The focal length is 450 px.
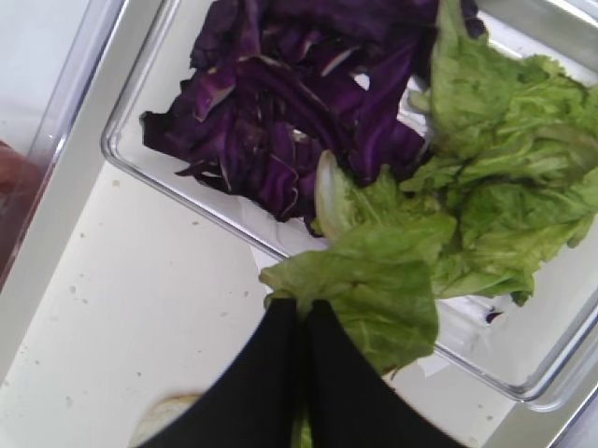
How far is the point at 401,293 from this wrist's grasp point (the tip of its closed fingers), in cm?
3.0

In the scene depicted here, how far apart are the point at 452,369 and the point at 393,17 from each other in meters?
0.16

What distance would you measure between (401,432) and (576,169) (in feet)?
0.49

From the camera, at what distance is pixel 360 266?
122 millimetres

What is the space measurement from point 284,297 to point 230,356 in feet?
0.44

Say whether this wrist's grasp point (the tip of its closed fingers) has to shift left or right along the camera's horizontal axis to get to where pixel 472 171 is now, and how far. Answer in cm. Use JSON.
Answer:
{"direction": "right", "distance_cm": 6.6}

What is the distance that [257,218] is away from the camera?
0.743 feet

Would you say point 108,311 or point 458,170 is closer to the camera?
point 458,170

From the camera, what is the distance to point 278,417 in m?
0.07

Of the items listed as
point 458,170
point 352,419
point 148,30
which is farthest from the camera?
point 148,30

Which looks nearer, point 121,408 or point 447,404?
point 447,404

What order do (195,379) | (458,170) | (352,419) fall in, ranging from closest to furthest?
(352,419)
(458,170)
(195,379)

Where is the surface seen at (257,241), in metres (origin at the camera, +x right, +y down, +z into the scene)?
(-0.022, 0.016, 0.228)

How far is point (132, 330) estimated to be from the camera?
24.5 centimetres

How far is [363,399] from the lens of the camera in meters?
0.07

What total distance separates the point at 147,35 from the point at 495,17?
157 mm

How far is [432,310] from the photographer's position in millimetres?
126

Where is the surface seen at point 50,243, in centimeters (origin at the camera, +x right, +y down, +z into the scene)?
(-12.9, 1.7, 23.6)

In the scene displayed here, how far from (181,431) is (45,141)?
7.72 inches

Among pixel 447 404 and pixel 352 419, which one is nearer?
pixel 352 419

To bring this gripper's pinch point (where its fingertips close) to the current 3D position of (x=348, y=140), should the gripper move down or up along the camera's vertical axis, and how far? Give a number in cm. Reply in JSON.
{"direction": "up", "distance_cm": 6.2}

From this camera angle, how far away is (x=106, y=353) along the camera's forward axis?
0.25 m

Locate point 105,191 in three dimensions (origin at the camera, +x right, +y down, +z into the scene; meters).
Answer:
(-0.101, -0.009, 0.235)

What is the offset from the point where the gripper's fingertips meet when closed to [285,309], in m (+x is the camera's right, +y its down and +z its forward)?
(-0.004, -0.009, -0.010)

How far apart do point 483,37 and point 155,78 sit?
0.487 ft

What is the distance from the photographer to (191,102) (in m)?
0.20

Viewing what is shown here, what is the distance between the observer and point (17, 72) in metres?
0.23
